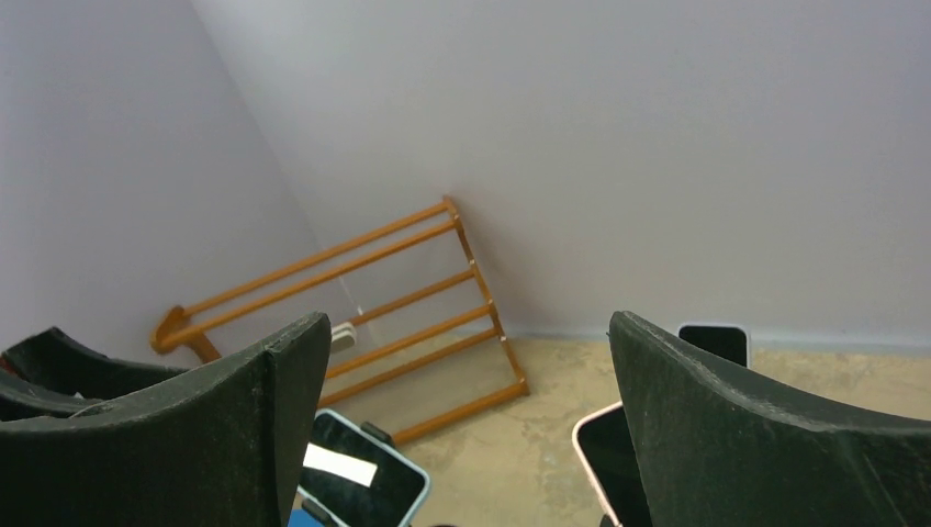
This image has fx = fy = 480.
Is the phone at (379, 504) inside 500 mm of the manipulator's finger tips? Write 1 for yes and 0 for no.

1

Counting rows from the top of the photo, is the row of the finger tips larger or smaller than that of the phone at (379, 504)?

smaller

